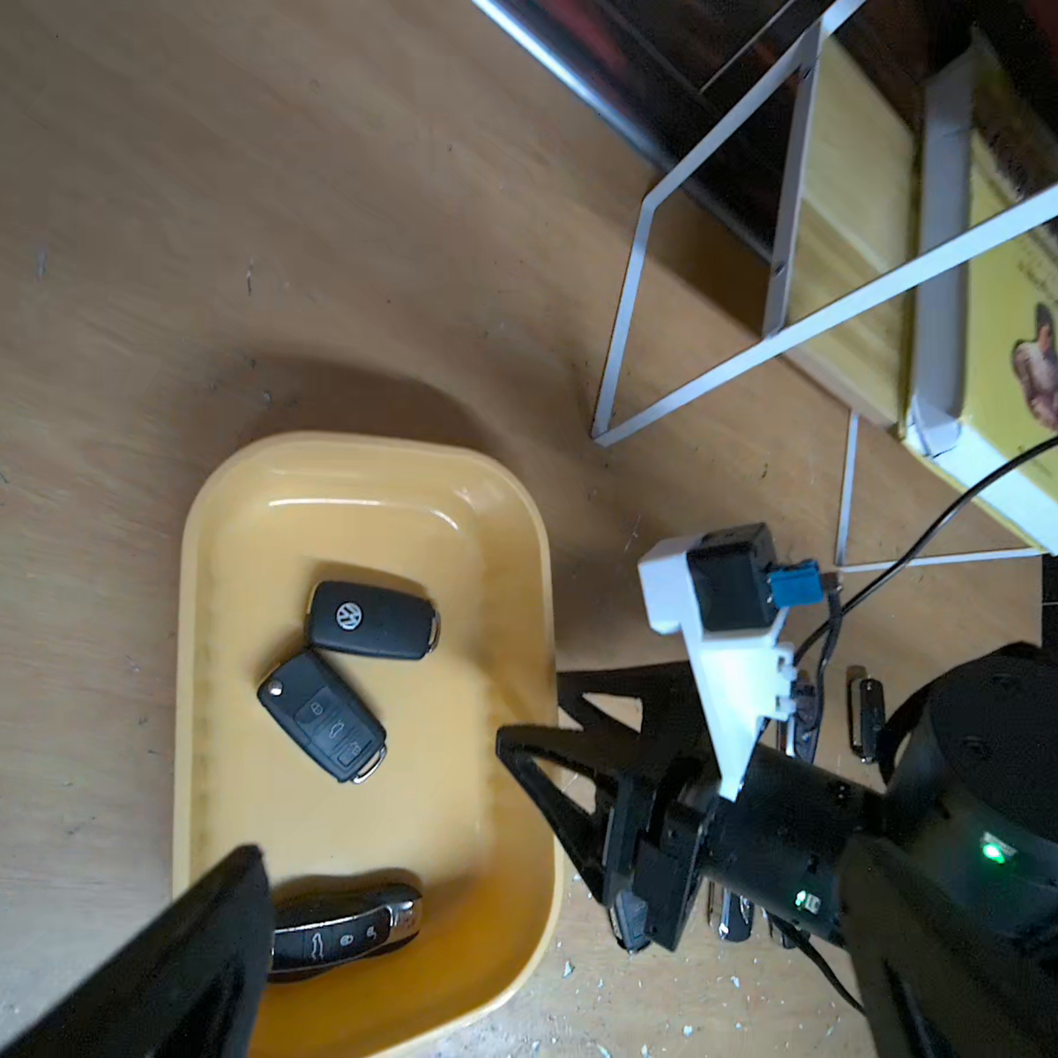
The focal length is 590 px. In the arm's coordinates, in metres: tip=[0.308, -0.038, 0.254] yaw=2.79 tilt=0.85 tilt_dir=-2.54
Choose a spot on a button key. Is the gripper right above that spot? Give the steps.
Button key: at (323, 713)
Going straight down, the gripper lands at: (285, 729)
Gap right in the image ≈ 0.016 m
Gap up in the image ≈ 0.007 m
Image right, in the arm's axes = (cos(yaw), sin(yaw)) = (cos(2.79), sin(2.79)) = (-0.939, 0.344)
Image up, in the arm's axes = (-sin(yaw), cos(yaw)) = (-0.344, -0.939)
Move = gap right × image right + gap up × image up = 0.016 × (-0.939, 0.344) + 0.007 × (-0.344, -0.939) = (-0.017, -0.001) m
New position = tip + move = (0.308, -0.038) + (-0.017, -0.001) = (0.291, -0.039) m
Length of the move = √((-0.017)² + (-0.001)²) = 0.017 m
Lined up (within 0.02 m)? 0.017 < 0.02, so yes
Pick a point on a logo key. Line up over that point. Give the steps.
Logo key: at (371, 619)
Going straight down, the gripper lands at: (285, 729)
Gap right in the image ≈ 0.037 m
Gap up in the image ≈ 0.051 m
Image right, in the arm's axes = (cos(yaw), sin(yaw)) = (cos(2.79), sin(2.79)) = (-0.939, 0.344)
Image up, in the arm's axes = (-sin(yaw), cos(yaw)) = (-0.344, -0.939)
Move = gap right × image right + gap up × image up = 0.037 × (-0.939, 0.344) + 0.051 × (-0.344, -0.939) = (-0.052, -0.035) m
New position = tip + move = (0.308, -0.038) + (-0.052, -0.035) = (0.256, -0.073) m
Length of the move = √((-0.052)² + (-0.035)²) = 0.063 m
Already lined up (within 0.02 m)? 0.063 ≥ 0.02, so no
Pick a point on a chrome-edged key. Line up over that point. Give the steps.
Chrome-edged key: at (341, 924)
Going straight down, the gripper lands at: (285, 729)
Gap right in the image ≈ 0.030 m
Gap up in the image ≈ -0.085 m
Image right, in the arm's axes = (cos(yaw), sin(yaw)) = (cos(2.79), sin(2.79)) = (-0.939, 0.344)
Image up, in the arm's axes = (-sin(yaw), cos(yaw)) = (-0.344, -0.939)
Move = gap right × image right + gap up × image up = 0.030 × (-0.939, 0.344) + (-0.085) × (-0.344, -0.939) = (0.001, 0.090) m
New position = tip + move = (0.308, -0.038) + (0.001, 0.090) = (0.309, 0.052) m
Length of the move = √(0.001² + 0.090²) = 0.090 m
Already lined up (within 0.02 m)? 0.090 ≥ 0.02, so no
